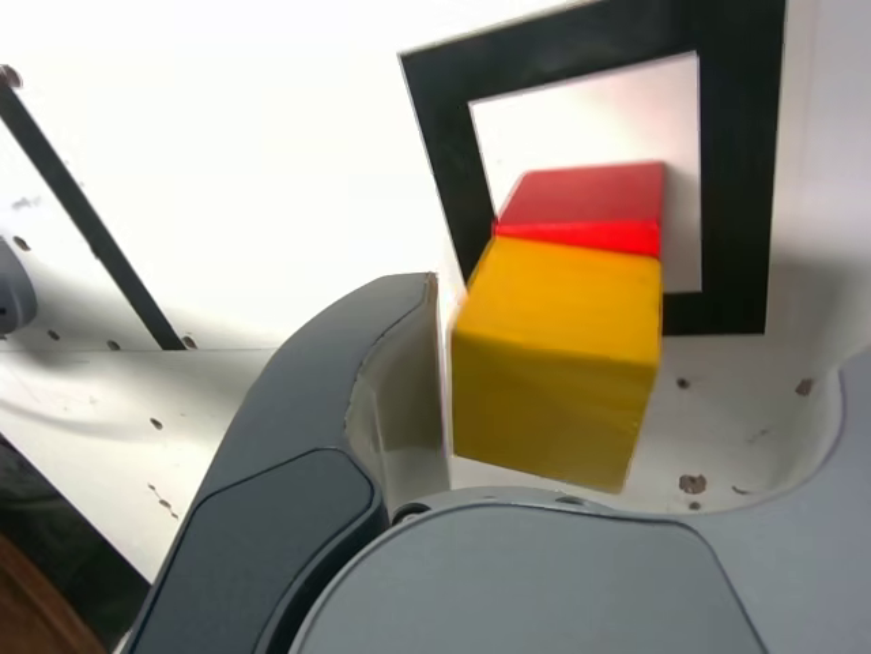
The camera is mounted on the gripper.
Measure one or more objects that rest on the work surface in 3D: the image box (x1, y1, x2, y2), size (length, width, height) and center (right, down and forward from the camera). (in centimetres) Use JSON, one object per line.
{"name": "red cube", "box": [494, 162, 665, 258], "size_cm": [3.9, 0.8, 4.0], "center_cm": [4.0, -3.5, 14.3]}

